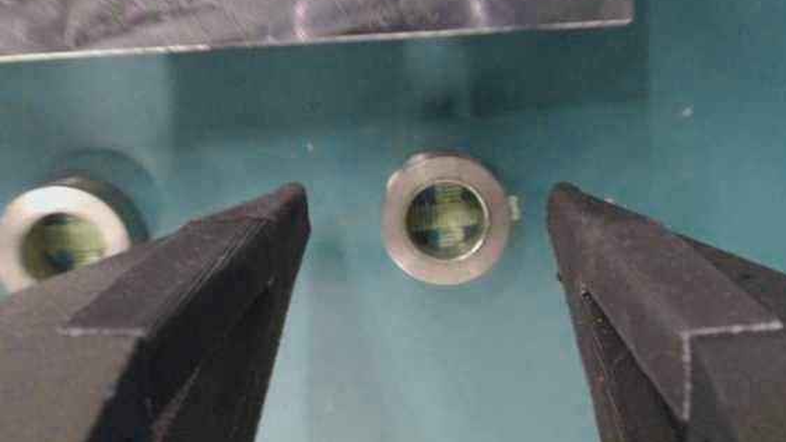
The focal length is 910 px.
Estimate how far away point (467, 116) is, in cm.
17.9
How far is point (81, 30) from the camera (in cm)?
14.7
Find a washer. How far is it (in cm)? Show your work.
Pixel: (427, 174)
Edge pixels: (446, 153), (446, 284)
Size in the image = 284 - 153 = 131 px
True size ≈ 2.6 cm
Depth = focal length × true size / size in the image = 910 × 2.6 / 131 = 18.1 cm
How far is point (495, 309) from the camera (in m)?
0.19
